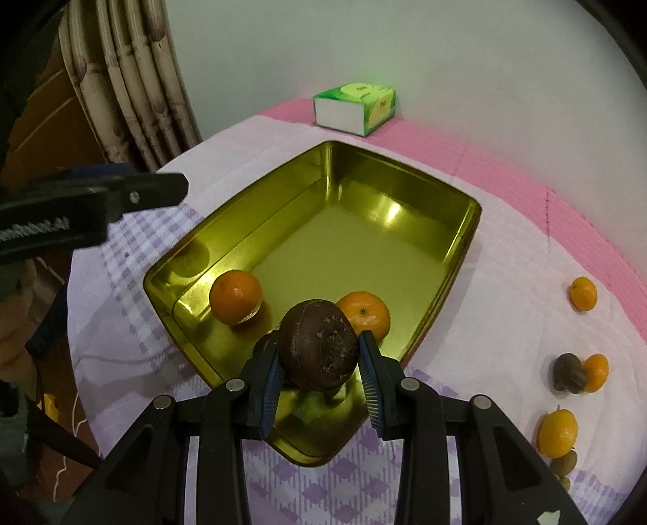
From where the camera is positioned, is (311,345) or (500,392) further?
(500,392)

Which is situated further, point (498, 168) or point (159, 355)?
point (498, 168)

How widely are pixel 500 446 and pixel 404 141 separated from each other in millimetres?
398

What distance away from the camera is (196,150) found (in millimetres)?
366

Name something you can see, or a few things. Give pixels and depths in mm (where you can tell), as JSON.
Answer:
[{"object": "gold tray", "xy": [465, 238]}, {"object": "brown fruit", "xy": [318, 349], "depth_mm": 100}]

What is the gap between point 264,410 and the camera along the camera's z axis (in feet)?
0.234

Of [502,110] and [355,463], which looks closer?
[355,463]

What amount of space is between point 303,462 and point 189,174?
37.9 centimetres

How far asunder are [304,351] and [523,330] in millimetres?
196

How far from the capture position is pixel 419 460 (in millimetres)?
46

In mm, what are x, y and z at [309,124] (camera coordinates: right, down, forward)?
(-20, -262, 380)

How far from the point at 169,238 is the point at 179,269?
0.088 m

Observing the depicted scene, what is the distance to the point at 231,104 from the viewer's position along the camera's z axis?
2.135 ft

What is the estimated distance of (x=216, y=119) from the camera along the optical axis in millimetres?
760

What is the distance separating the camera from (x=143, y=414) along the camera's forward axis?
0.184 feet

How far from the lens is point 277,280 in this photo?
20.4cm

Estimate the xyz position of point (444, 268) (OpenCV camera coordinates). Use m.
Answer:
(0.108, -0.006, 0.202)

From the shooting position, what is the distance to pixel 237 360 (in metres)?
0.167
